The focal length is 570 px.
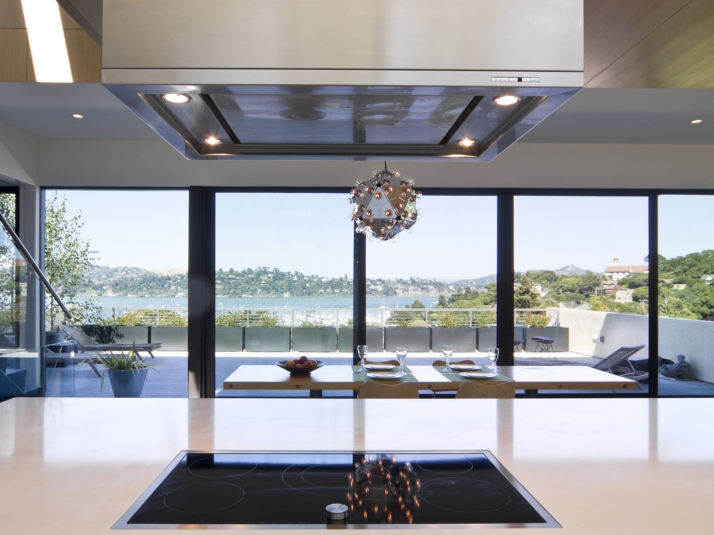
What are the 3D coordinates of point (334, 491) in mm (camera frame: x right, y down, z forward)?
(-47, 469, 1187)

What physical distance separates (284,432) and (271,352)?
416cm

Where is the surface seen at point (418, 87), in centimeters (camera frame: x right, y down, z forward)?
(14, -41, 133)

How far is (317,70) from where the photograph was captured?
1308 millimetres

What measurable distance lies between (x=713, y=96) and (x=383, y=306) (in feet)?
10.7

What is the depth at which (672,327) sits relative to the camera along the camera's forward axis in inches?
236

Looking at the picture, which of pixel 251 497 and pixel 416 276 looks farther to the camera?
pixel 416 276

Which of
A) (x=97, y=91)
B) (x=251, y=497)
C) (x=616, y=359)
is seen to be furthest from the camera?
(x=616, y=359)

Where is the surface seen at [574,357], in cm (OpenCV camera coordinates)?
(220, 91, 585)

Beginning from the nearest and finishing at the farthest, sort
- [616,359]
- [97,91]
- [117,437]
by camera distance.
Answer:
[117,437] < [97,91] < [616,359]

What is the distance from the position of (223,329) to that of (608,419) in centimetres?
445

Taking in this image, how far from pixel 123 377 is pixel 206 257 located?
1.38m

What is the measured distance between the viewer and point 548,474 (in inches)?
50.6

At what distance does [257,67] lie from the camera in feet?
4.28

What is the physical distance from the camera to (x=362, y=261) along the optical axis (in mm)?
5787

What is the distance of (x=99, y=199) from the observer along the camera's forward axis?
580 cm

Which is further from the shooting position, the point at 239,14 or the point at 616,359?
the point at 616,359

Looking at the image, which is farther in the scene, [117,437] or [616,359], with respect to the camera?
[616,359]

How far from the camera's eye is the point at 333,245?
228 inches

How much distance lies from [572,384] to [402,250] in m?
2.43

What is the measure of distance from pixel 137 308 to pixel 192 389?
107 centimetres

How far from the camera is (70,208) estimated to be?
5805 millimetres

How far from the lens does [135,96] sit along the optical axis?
1361 mm
